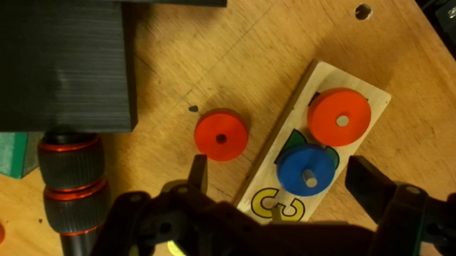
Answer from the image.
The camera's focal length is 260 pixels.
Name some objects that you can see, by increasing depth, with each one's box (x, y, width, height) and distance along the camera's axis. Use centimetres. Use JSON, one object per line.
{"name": "black rectangular box", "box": [0, 0, 137, 132], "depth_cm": 13.3}
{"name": "red wooden disc", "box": [307, 88, 64, 58], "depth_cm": 15.6}
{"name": "green box", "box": [0, 133, 43, 46], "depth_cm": 16.2}
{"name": "blue wooden disc", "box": [277, 144, 58, 52], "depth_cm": 16.8}
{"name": "red wooden disc", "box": [194, 110, 54, 51], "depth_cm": 18.0}
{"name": "wooden peg board", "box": [235, 60, 156, 163], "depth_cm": 18.7}

